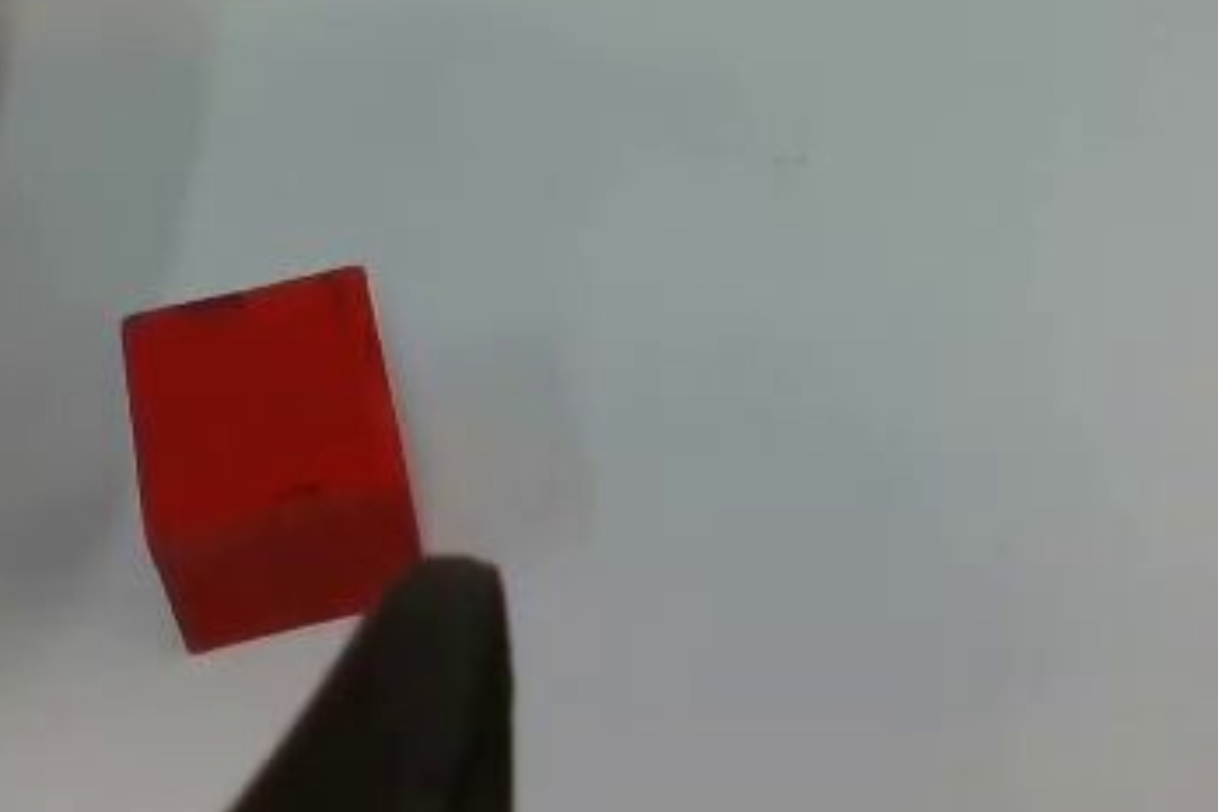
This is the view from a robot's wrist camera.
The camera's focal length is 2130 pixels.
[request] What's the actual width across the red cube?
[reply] ~4.6cm
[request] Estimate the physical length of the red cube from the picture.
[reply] ~6.6cm
